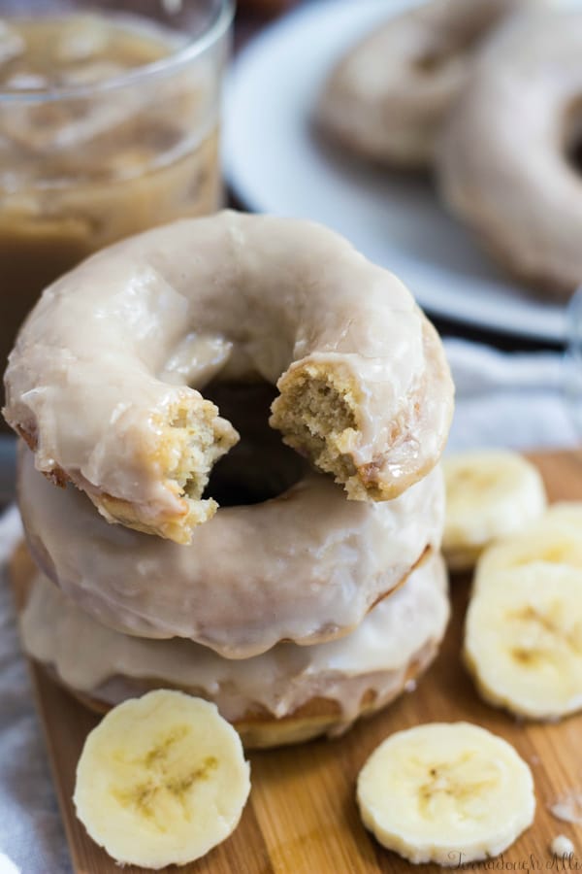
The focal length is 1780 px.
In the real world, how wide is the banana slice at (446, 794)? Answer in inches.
1.2

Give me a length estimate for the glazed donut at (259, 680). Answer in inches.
2.9

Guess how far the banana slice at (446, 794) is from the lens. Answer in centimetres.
31.7

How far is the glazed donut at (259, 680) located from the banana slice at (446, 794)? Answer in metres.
0.039

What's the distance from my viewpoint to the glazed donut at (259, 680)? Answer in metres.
0.322

